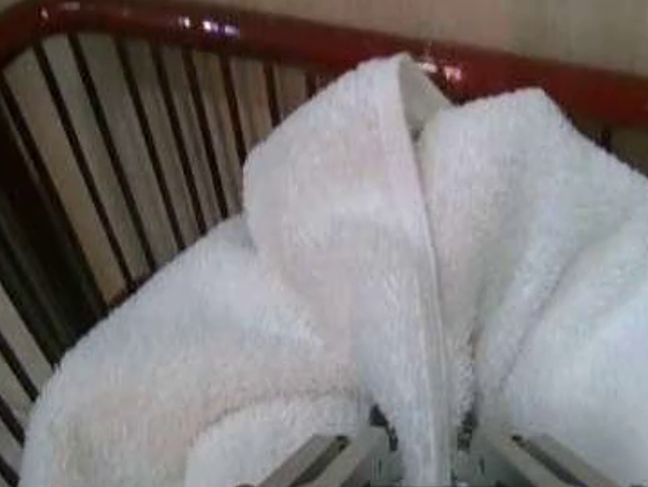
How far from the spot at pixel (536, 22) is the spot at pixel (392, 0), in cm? 5.5 centimetres
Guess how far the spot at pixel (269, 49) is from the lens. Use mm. 242 millimetres
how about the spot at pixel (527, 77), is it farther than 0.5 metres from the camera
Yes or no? No
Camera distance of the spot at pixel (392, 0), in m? 0.225 metres
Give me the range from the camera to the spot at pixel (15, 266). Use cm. 39.2 centimetres
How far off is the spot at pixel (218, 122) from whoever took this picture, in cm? 28.8 centimetres
